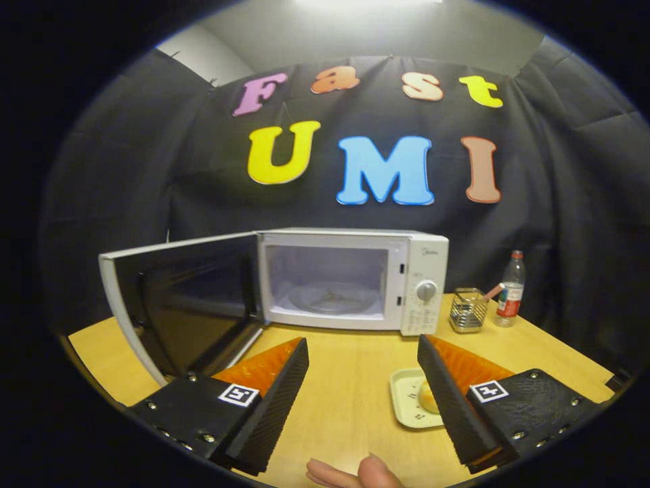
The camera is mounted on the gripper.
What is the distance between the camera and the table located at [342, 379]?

29.0 cm

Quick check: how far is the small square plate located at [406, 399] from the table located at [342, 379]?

10.9 cm

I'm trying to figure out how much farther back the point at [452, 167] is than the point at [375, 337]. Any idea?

23.7 cm

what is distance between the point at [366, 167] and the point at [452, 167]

31.5 cm

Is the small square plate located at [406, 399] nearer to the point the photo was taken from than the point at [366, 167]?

yes

